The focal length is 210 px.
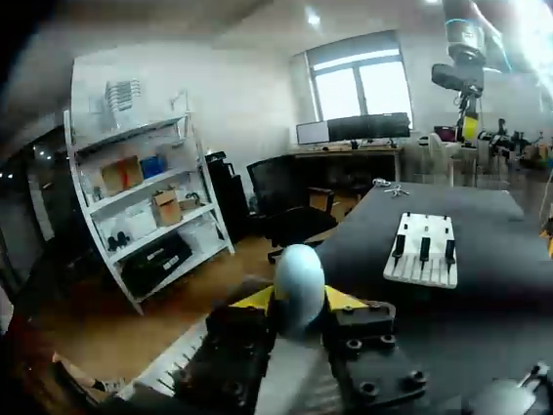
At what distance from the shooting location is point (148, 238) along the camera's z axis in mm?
1379

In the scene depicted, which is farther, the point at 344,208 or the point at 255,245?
the point at 344,208

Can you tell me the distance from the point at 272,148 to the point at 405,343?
291.1cm

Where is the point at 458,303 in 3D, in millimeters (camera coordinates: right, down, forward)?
(304, 165, 216)

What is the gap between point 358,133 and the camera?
2.50 m

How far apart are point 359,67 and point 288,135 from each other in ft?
5.22

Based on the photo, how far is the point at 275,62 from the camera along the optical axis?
8.973 ft

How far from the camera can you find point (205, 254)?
1870 mm

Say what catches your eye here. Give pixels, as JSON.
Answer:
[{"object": "case", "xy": [299, 276]}]

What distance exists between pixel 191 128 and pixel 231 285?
1.45 m

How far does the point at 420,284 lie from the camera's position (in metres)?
0.29

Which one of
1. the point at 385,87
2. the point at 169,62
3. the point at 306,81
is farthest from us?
the point at 306,81

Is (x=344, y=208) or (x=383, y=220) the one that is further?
(x=344, y=208)

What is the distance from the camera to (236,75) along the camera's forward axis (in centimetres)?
232.6

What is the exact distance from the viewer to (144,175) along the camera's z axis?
4.557 ft

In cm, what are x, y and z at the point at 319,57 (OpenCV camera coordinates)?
(63.9, -248.8, 267.0)

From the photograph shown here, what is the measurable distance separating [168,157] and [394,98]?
2.91 metres

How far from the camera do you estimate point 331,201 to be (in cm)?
147.8
